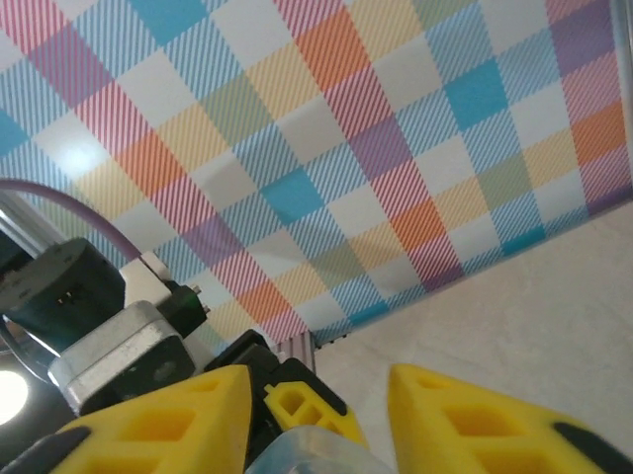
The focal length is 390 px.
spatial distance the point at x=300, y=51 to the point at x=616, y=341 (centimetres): 60.3
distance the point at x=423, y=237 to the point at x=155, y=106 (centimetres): 52.9
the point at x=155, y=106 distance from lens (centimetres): 60.5
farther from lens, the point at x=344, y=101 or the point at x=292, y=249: point at x=292, y=249
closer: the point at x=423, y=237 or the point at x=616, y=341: point at x=616, y=341
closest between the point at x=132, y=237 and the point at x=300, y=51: point at x=300, y=51
